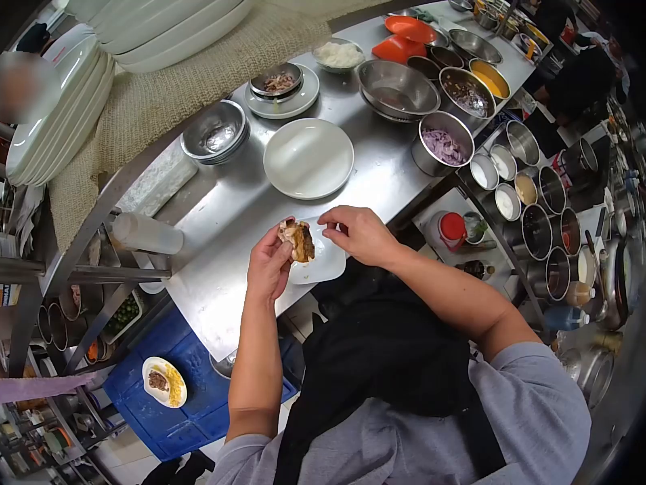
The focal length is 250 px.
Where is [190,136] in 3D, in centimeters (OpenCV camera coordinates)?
(-33.9, -28.0, 53.7)

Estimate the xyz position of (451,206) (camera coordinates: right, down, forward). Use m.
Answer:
(0.733, -0.203, 1.262)

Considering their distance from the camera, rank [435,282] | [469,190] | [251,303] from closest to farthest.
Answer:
[435,282] → [251,303] → [469,190]

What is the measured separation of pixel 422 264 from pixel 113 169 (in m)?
0.440

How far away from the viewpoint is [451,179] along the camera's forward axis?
0.755 meters

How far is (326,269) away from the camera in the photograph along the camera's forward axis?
0.569 meters

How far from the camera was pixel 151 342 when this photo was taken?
33.88 inches

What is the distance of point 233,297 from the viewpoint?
59.8 centimetres

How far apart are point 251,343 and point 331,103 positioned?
2.204 feet

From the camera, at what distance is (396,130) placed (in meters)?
0.712

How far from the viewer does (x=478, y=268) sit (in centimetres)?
100.8

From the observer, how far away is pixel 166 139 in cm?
23.2

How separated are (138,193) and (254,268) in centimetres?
57.9

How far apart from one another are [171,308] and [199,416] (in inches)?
21.61

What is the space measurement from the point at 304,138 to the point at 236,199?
24.1 centimetres

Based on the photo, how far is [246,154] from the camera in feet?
2.132

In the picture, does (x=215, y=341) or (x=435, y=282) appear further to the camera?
(x=215, y=341)

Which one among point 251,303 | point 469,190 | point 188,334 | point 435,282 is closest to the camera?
point 435,282

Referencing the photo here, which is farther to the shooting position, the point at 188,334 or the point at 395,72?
the point at 188,334

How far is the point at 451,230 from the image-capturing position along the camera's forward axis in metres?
1.020

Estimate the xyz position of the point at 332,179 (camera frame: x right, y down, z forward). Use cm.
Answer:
(2.5, -15.6, 59.9)

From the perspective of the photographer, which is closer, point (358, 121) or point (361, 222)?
point (361, 222)

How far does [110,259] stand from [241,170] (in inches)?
18.53
